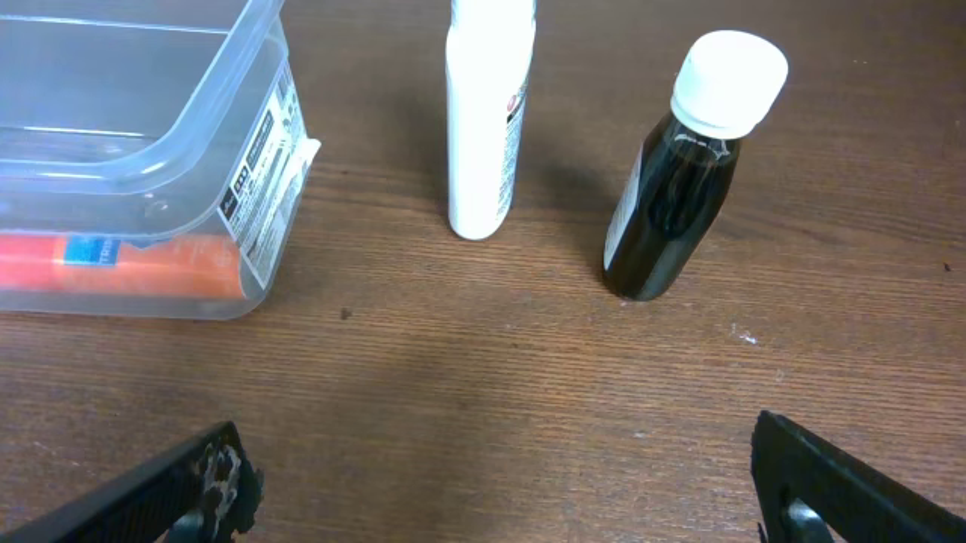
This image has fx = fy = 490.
Listing the white bottle @ (477, 157) and the white cap @ (732, 74) by position from left to right, someone accidentally reversed the order. Which ended up first, the white bottle @ (477, 157) or the white cap @ (732, 74)?
The white cap

After rotating the image 360 degrees, does the white cap @ (732, 74) appear to the left of the white bottle @ (477, 157)?
No

